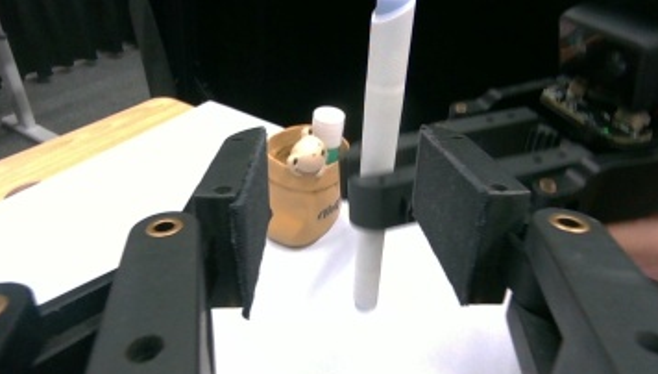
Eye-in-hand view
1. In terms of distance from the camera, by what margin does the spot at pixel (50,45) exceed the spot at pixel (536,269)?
1.92 m
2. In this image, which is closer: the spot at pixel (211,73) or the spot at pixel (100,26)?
the spot at pixel (211,73)
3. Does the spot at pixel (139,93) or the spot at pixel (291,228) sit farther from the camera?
the spot at pixel (139,93)
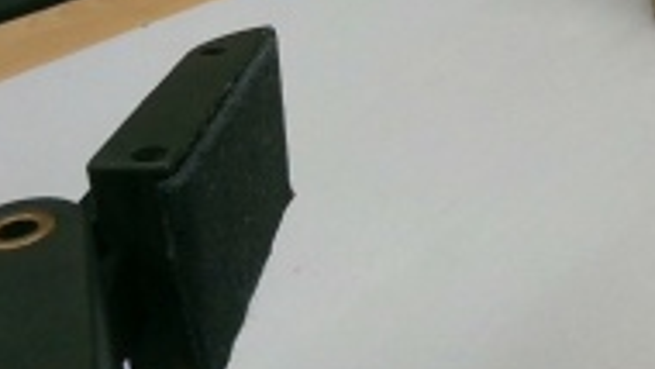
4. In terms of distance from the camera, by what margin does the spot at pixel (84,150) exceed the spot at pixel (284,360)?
0.10 m
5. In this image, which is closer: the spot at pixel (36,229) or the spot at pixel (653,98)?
the spot at pixel (36,229)
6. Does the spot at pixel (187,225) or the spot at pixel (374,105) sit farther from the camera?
the spot at pixel (374,105)
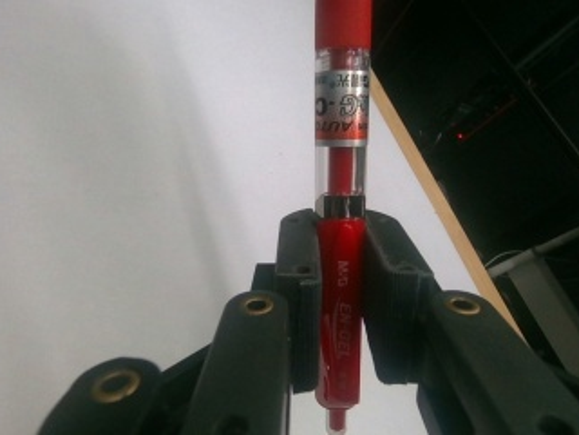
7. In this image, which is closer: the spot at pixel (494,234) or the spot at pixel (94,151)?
the spot at pixel (94,151)
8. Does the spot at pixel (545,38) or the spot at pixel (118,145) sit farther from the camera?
the spot at pixel (545,38)
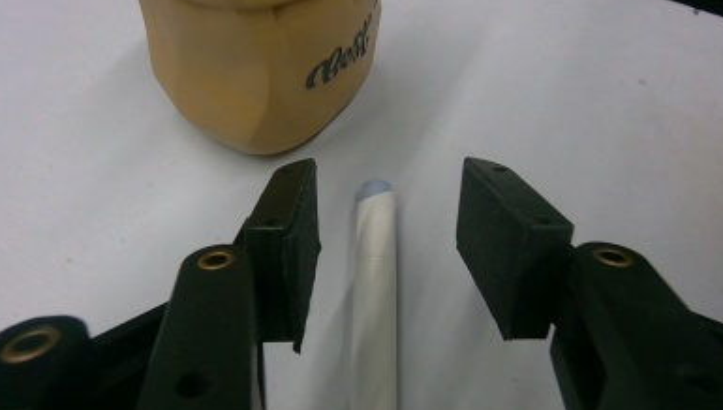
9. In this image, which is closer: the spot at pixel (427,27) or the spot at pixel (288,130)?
the spot at pixel (288,130)
